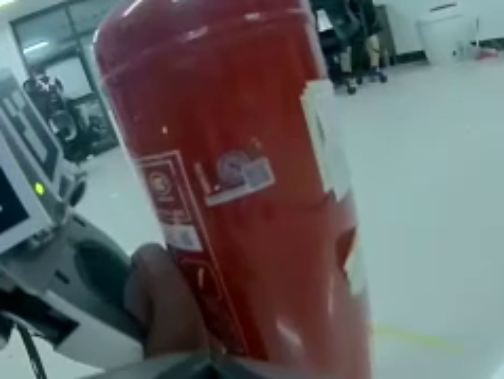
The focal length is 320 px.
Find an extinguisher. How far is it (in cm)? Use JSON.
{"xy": [212, 70], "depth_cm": 12.9}
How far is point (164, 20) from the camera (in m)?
0.128
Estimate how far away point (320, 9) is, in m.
2.184
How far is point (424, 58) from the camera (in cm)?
306.8
